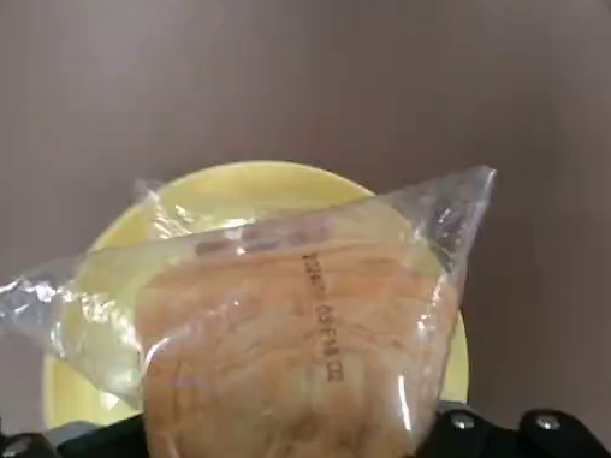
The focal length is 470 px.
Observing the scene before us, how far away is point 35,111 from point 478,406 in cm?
26.6

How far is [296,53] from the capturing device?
251 millimetres

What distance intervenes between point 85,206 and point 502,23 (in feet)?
0.818

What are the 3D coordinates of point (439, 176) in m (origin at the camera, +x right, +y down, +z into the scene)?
(0.072, -0.028, 0.247)

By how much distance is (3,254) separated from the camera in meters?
0.223

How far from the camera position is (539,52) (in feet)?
0.863

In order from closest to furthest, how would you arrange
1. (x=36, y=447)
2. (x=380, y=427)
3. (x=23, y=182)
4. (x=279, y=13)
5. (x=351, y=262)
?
1. (x=36, y=447)
2. (x=380, y=427)
3. (x=351, y=262)
4. (x=23, y=182)
5. (x=279, y=13)

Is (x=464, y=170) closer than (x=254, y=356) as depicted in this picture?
No

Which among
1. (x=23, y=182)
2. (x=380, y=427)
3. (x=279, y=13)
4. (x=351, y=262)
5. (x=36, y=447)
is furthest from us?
(x=279, y=13)

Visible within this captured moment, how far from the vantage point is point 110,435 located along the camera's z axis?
10.1cm

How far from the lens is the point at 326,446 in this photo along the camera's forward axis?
0.131 m

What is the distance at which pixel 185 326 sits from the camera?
0.456ft

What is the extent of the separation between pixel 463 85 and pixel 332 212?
12.5cm

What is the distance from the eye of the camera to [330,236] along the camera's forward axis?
0.573ft

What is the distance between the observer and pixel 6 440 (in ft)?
0.325

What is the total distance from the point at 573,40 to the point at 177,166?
0.239 meters

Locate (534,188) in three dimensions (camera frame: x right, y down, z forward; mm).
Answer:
(126, -22, 250)

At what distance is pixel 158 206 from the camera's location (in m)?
0.217

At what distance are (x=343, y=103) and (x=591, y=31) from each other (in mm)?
160

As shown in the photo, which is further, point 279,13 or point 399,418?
point 279,13

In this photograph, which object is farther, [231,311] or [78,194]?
[78,194]

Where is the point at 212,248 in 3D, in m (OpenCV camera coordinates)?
(-0.033, 0.007, 0.169)

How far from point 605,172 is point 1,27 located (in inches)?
13.13
